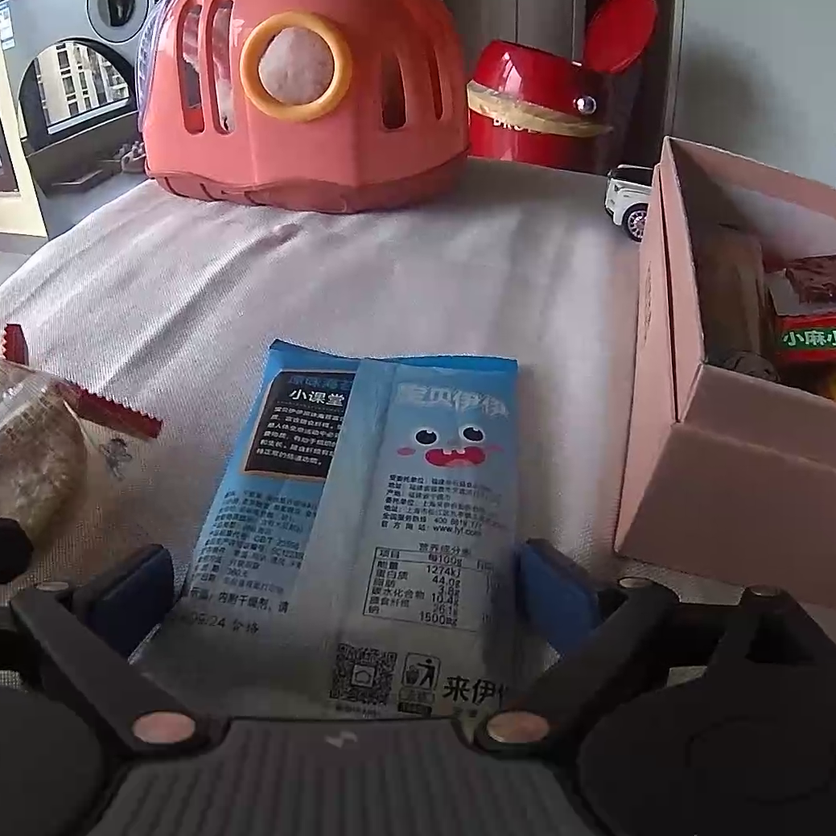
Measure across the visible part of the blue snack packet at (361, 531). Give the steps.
Physical span ≈ 8.4 cm
Edge pixels: (203, 527), (516, 536)
Apparent span = √((516 − 203)² + (536 − 527)²) = 313 px
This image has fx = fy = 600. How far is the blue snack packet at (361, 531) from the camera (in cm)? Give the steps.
Distance = focal length × physical span ÷ apparent span = 600 × 8.4 ÷ 313 = 16.1 cm
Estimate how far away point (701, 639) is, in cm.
7.5
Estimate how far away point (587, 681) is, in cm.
6.3
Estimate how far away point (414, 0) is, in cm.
26.6
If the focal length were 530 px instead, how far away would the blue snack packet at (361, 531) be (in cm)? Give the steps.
Distance = focal length × physical span ÷ apparent span = 530 × 8.4 ÷ 313 = 14.2 cm
